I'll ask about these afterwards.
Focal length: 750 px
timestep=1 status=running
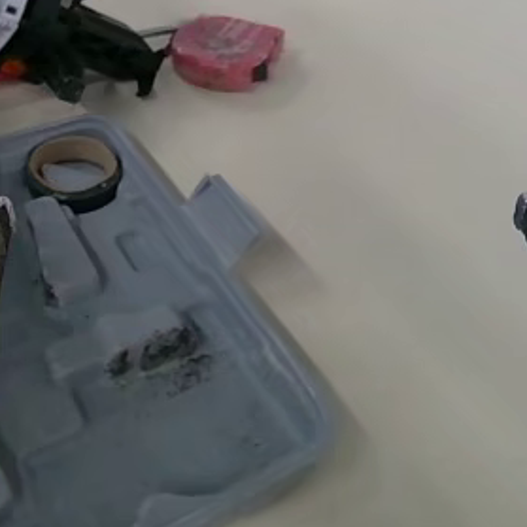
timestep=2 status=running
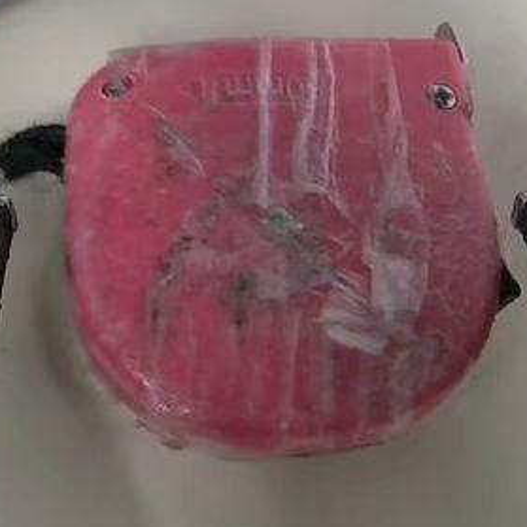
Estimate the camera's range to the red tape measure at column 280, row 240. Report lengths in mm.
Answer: About 88 millimeters
